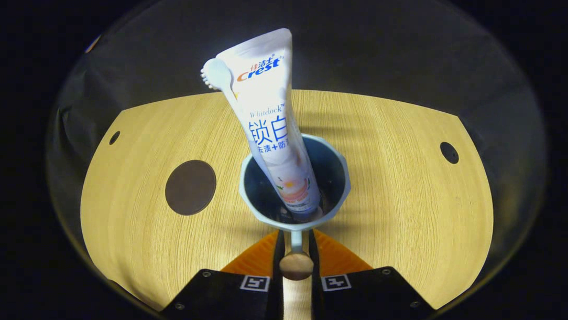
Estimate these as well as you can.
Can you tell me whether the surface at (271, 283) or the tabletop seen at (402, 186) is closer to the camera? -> The surface at (271, 283)
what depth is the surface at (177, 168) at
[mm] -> 232 millimeters
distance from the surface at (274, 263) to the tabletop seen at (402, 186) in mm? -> 206 millimeters
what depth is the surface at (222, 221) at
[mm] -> 189 millimeters
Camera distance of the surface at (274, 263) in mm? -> 94 millimeters
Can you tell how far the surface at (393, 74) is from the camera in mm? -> 219 millimeters
